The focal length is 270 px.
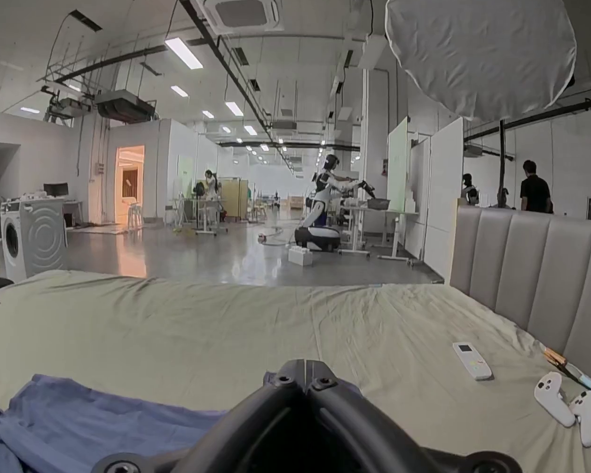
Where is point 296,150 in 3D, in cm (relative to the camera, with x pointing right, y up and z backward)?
(1.4, 237.3, -715.7)

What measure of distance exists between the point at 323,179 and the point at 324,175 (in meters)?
0.08

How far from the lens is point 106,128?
627.8 centimetres

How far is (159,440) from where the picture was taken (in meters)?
0.28

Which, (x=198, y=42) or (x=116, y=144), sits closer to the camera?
(x=198, y=42)

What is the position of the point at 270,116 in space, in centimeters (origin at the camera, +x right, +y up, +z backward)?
(-78.5, 362.4, -755.2)

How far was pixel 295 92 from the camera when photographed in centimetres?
717.3

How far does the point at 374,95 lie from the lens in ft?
18.22

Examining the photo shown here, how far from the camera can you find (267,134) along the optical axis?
23.847 ft

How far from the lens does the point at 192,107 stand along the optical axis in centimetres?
707.2

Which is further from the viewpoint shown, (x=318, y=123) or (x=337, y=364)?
(x=318, y=123)

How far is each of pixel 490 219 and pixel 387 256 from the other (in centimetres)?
324.6

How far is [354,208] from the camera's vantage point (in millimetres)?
4008

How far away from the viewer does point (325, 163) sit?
413.3 centimetres

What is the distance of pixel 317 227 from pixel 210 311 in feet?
11.62

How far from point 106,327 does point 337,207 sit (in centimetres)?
432.1

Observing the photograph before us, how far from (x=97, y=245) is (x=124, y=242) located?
1.830 ft

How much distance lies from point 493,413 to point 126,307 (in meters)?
0.97

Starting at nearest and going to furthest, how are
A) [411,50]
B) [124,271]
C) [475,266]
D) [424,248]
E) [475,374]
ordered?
1. [475,374]
2. [475,266]
3. [411,50]
4. [124,271]
5. [424,248]

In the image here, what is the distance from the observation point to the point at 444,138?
2.69m

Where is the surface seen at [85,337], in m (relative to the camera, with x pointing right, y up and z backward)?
(-0.533, -0.244, -0.505)

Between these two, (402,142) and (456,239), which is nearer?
(456,239)

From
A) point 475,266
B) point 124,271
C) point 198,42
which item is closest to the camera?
point 475,266
